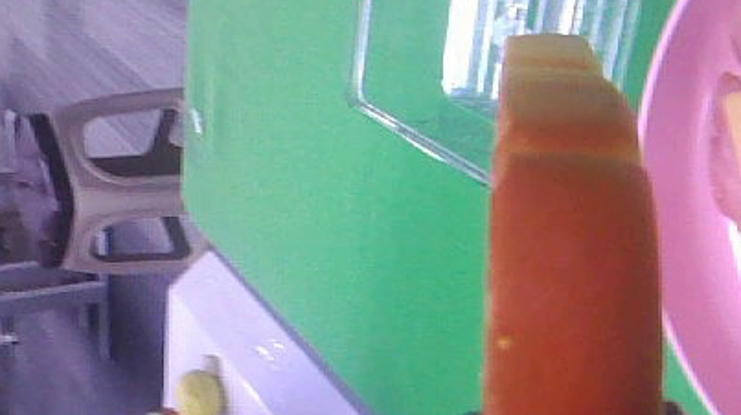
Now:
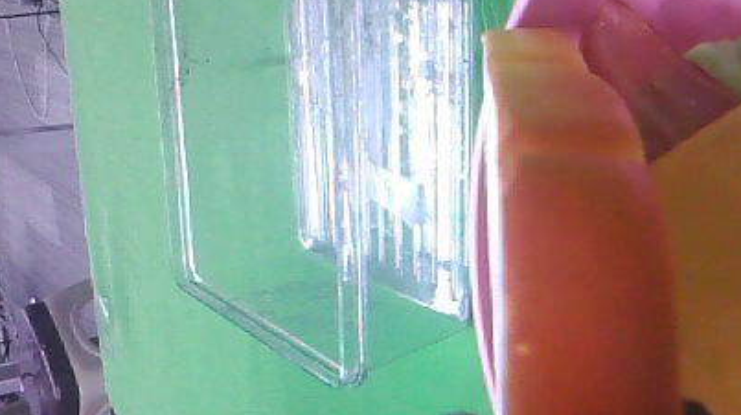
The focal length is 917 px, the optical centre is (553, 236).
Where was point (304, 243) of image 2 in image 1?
[446, 91]
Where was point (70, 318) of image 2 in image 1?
[71, 135]
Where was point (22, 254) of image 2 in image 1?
[4, 64]
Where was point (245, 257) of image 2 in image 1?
[401, 95]
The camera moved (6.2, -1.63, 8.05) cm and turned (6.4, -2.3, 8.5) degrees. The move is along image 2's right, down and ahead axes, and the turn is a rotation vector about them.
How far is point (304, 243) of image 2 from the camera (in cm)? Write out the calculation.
Match in image 1: (446, 91)
Lens distortion: small
Without the rotation = (446, 91) rotated by (-6.4, 2.3, -8.5) degrees = (472, 209)
Parallax in x = 472 - 304 = 168 px
Pixels from centre = 472 - 553 = -81 px
Depth = (focal length * move right - pixels from centre * move ahead) / parallax = (917 * 6.2 - (-81) * 8.05) / 168 = (5685.4 - (-652.05)) / 168 = 6337.45 / 168 = 37.7 cm
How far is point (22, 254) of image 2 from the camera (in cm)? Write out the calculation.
Match in image 1: (4, 64)
Lens distortion: small
Without the rotation = (4, 64) rotated by (-6.4, 2.3, -8.5) degrees = (47, 248)
Parallax in x = 47 - 22 = 25 px
Pixels from centre = 47 - 553 = -506 px
Depth = (focal length * move right - pixels from centre * move ahead) / parallax = (917 * 6.2 - (-506) * 8.05) / 25 = (5685.4 - (-4073.3)) / 25 = 9758.7 / 25 = 390.3 cm
